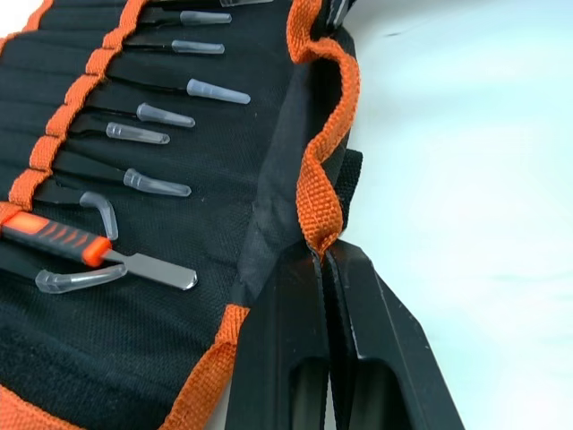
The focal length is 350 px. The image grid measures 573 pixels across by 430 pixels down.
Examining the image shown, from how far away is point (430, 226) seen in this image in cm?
10.2

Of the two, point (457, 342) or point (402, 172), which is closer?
point (457, 342)

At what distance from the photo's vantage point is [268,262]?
10.0 centimetres

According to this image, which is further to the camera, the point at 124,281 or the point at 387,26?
the point at 387,26

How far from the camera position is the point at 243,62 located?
5.91 inches

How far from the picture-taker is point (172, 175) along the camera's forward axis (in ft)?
0.417

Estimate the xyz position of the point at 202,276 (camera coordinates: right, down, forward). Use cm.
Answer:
(-2.5, 1.8, 10.5)

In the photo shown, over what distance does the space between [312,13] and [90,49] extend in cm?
11.2

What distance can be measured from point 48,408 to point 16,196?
80mm

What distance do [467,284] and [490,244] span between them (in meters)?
0.014

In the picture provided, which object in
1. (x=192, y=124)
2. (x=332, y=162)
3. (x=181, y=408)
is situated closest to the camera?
(x=181, y=408)

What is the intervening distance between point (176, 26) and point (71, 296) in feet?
0.428

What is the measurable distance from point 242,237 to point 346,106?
5.1 centimetres

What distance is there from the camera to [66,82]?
15.5 cm

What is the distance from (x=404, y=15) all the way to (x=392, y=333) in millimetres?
137

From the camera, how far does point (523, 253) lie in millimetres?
95

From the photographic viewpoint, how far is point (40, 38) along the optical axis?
171mm

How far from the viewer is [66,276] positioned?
0.355 feet

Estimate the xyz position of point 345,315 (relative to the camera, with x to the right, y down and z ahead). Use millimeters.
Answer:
(11, 18, 64)

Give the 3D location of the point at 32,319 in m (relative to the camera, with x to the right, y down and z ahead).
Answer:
(-0.075, 0.031, 0.104)

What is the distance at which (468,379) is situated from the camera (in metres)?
0.084

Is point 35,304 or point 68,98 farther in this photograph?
point 68,98

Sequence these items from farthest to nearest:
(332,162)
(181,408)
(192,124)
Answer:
(192,124)
(332,162)
(181,408)
